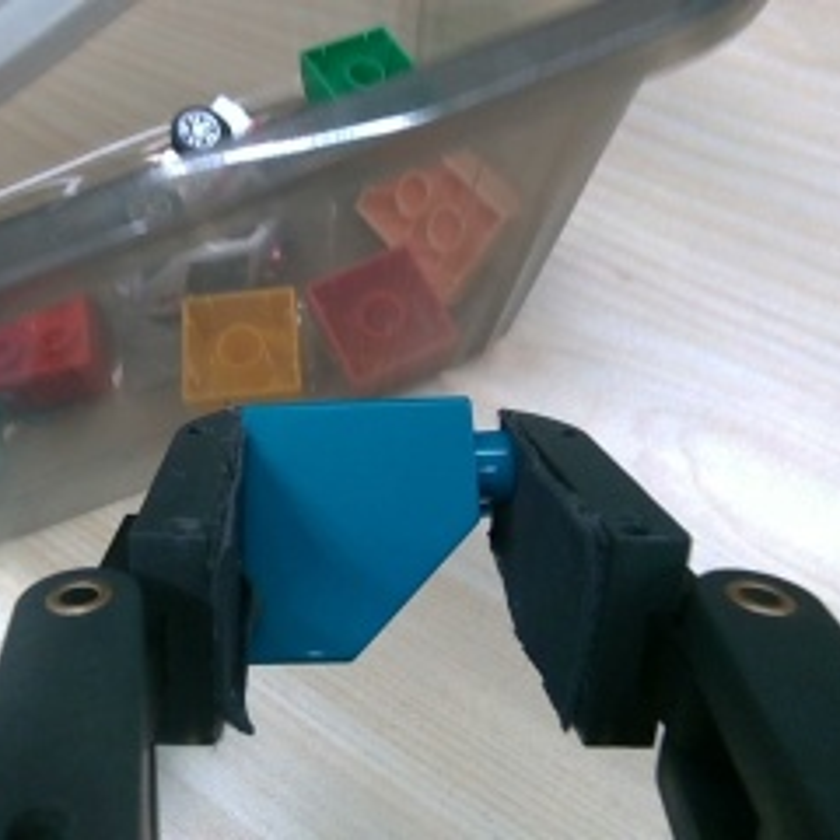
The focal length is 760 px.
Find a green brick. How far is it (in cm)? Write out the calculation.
Pixel: (344, 64)
Endpoints: (301, 79), (401, 49)
Span in the image = sqrt((401 - 301)^2 + (79 - 49)^2) = 104 px
Physical span ≈ 3.4 cm
Depth = focal length * physical span / span in the image = 760 * 3.4 / 104 = 24.8 cm
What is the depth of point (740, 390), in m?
0.22
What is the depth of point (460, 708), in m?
0.19
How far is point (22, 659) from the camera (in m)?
0.06
